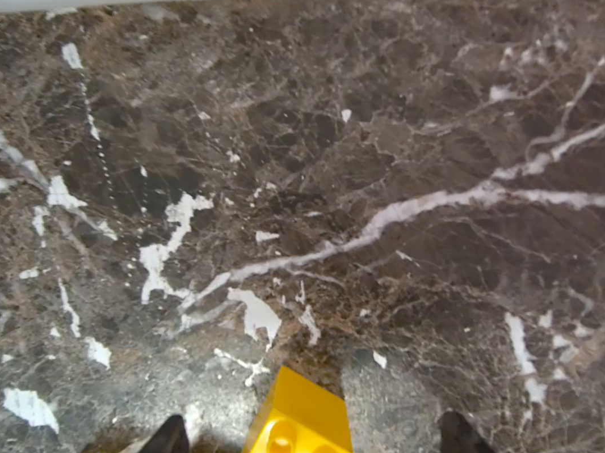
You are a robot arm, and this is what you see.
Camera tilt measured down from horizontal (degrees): 87 degrees
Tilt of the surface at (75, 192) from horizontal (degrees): 0 degrees
